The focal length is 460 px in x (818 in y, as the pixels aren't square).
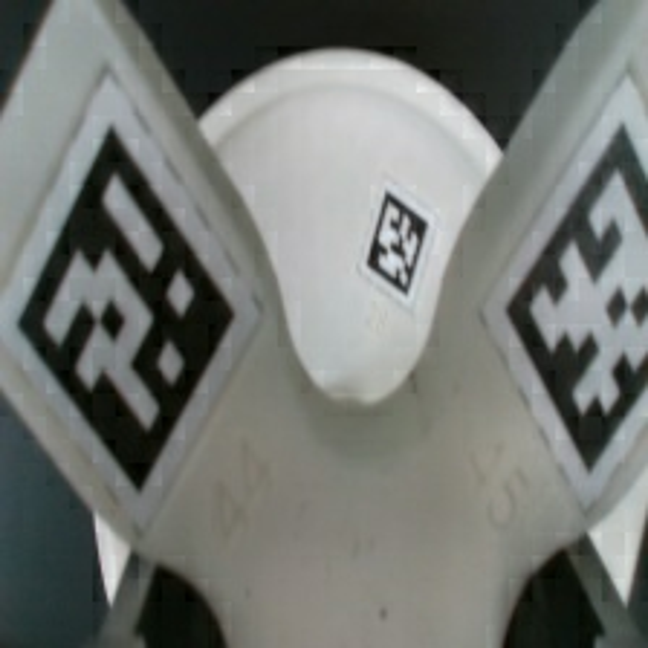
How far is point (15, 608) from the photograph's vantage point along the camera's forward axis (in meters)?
0.212

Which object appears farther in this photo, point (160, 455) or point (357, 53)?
point (357, 53)

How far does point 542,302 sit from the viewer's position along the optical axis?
6.0 centimetres

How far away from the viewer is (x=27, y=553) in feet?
0.685

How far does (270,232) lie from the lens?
0.191 metres

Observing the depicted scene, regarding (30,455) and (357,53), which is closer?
(357,53)

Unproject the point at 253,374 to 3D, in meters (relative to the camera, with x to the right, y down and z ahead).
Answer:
(-0.010, 0.004, 0.062)

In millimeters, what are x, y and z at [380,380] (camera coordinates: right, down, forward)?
(23, 15, 199)

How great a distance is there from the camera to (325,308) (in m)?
0.195

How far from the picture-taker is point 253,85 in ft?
0.572

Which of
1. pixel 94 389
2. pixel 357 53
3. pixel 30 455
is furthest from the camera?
pixel 30 455

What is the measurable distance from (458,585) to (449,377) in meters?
0.020

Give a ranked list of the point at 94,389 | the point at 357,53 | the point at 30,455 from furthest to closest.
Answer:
1. the point at 30,455
2. the point at 357,53
3. the point at 94,389

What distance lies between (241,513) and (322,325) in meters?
0.131

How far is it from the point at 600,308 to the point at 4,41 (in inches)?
8.51

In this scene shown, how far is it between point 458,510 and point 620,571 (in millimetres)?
151

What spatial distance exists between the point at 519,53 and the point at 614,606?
15.1 centimetres

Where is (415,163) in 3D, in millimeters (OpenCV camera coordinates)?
(36, -36, 187)

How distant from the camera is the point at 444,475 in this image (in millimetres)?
66

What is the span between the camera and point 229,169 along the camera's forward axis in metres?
0.186

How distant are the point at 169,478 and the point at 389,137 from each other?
0.141 metres

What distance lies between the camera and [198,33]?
0.185 m
